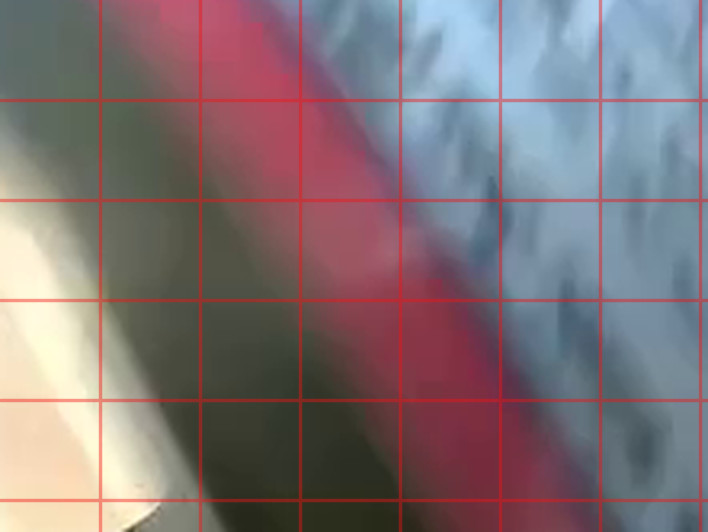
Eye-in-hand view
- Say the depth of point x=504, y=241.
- About 5.0 centimeters.
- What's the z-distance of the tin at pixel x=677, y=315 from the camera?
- Maybe 5.1 centimeters.
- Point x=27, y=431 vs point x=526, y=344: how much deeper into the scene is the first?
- It's 11.0 centimeters farther away.
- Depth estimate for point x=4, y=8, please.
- Its depth is about 5.6 centimeters.
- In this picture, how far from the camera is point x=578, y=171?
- About 5.2 centimeters.
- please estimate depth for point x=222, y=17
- Point x=222, y=17 sits about 5.4 centimeters away.
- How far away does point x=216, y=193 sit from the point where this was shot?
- Its depth is about 5.1 centimeters.
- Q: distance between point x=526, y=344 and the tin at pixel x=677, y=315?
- Roughly 0.8 centimeters.
